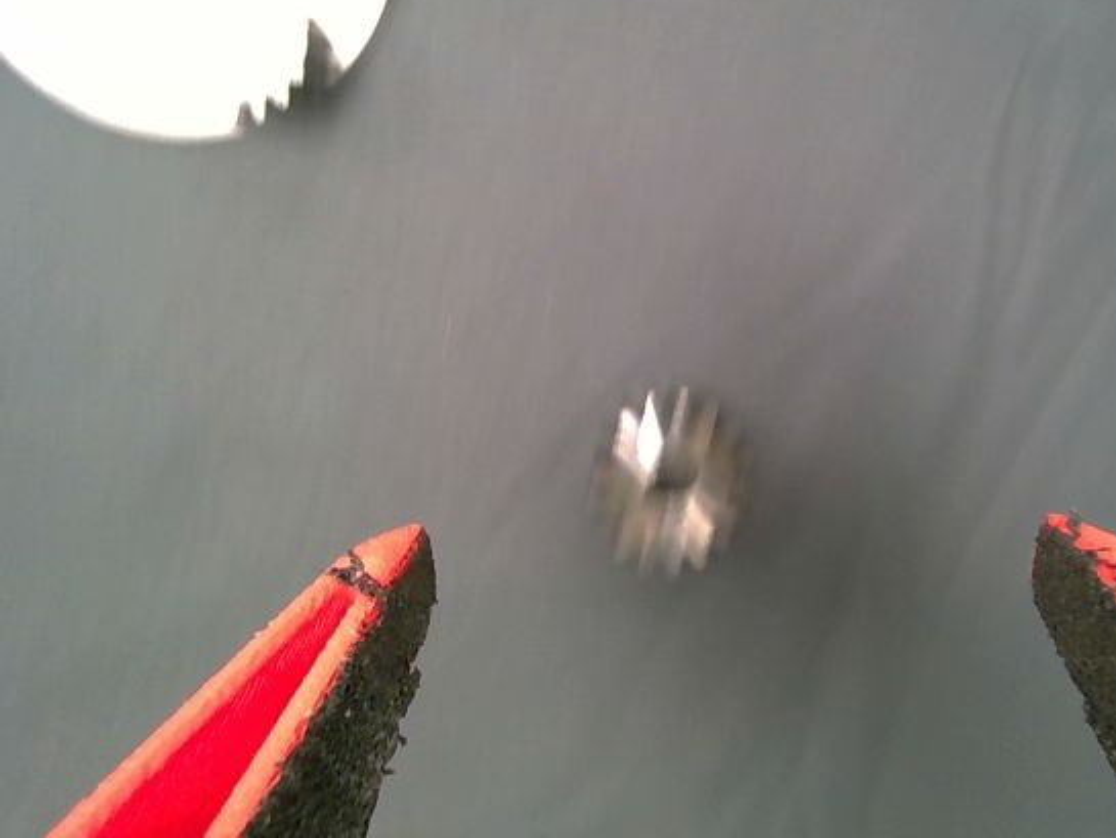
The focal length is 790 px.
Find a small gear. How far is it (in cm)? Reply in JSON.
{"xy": [670, 464], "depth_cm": 28.7}
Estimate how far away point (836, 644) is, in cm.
31.0
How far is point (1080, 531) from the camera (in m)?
0.09
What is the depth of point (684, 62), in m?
0.27
